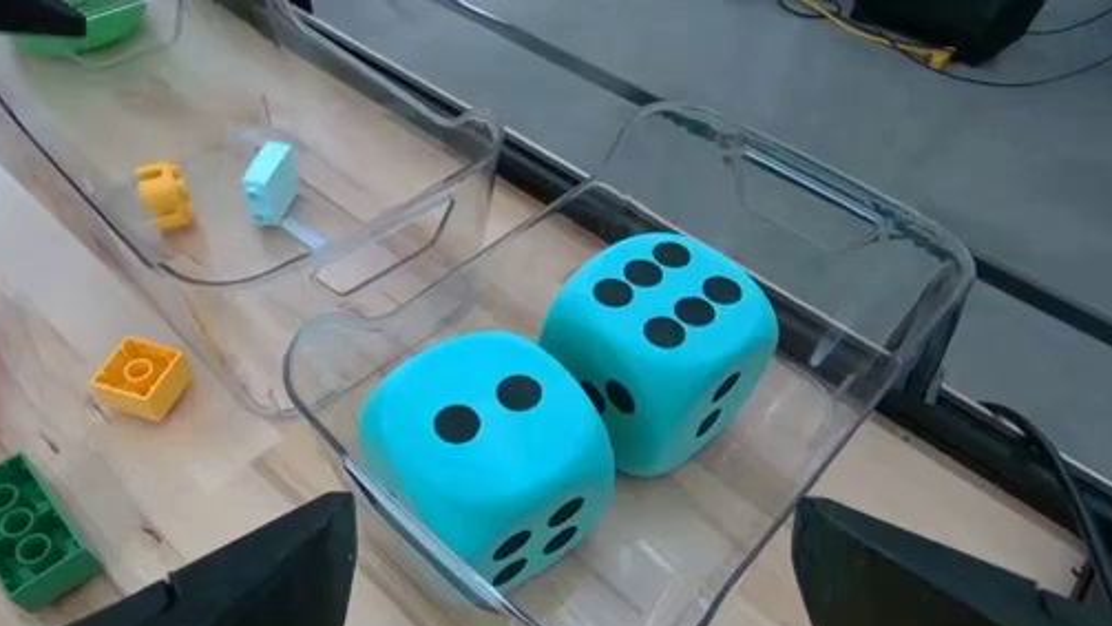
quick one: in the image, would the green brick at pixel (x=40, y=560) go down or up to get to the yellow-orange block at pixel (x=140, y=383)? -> Up.
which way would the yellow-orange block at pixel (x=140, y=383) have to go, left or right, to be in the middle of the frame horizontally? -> Right.
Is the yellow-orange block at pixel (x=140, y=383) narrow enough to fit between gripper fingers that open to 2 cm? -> Nope.
